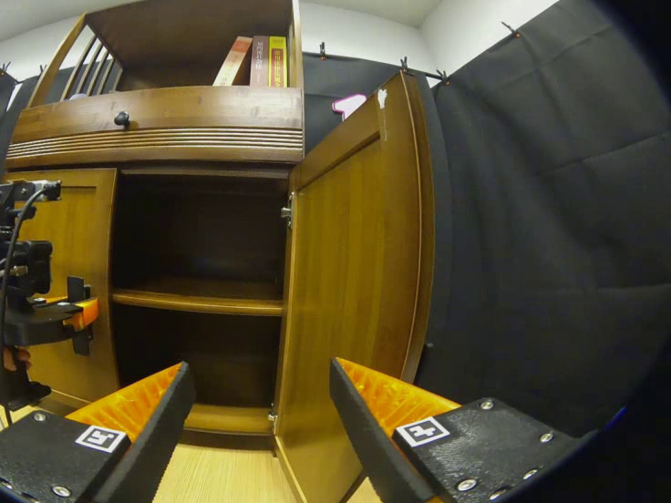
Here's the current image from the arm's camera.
<question>distance from camera to the small black knob near 121,118?</question>
<answer>30.8 centimetres</answer>
<question>Of the surface at 387,29 and the surface at 108,195, which has the smaller depth?</question>
<answer>the surface at 108,195</answer>
<question>Can you tell how far the surface at 145,161 is from the camera?</question>
<answer>34.6 centimetres</answer>
<question>I need to know which of the surface at 322,375 and the surface at 369,74 is farther from the camera.</question>
<answer>the surface at 369,74</answer>
<question>What distance is the surface at 314,298 from the camera at?</question>
<answer>29.8 centimetres</answer>
